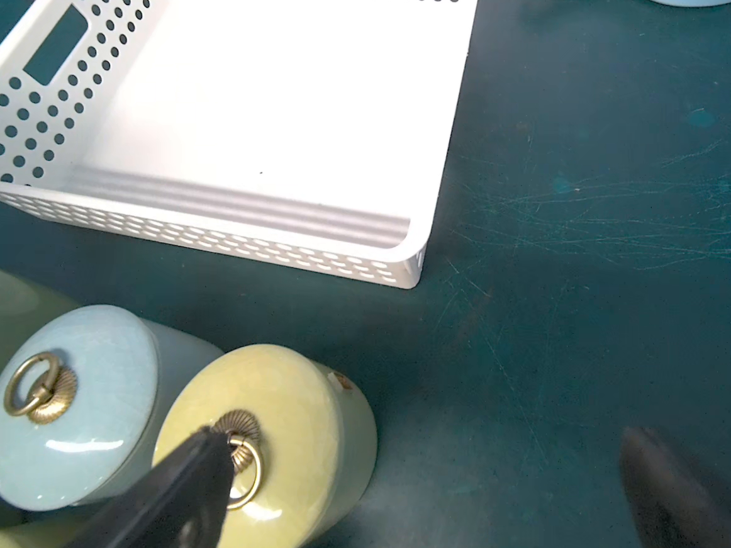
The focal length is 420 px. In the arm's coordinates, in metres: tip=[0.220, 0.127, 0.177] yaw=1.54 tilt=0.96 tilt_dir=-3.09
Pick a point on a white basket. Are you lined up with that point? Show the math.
White basket: at (243, 111)
Where the gripper would land if lowered straight down: (451, 467)
Error right in the image ≈ -0.175 m
Error up in the image ≈ 0.256 m
Image right, in the arm's axes = (cos(yaw), sin(yaw)) = (cos(1.54), sin(1.54)) = (0.031, 1.000)
Image up, in the arm's axes = (-sin(yaw), cos(yaw)) = (-1.000, 0.031)
Move = error right * image right + error up * image up = -0.175 * (0.031, 1.000) + 0.256 * (-1.000, 0.031) = (-0.261, -0.167) m
Target = tip + move = (0.220, 0.127) + (-0.261, -0.167) = (-0.041, -0.040) m
Distance to move = sqrt((-0.261)^2 + (-0.167)^2) = 0.310 m
Lined up (within 0.02 m)? 0.310 >= 0.02, so no
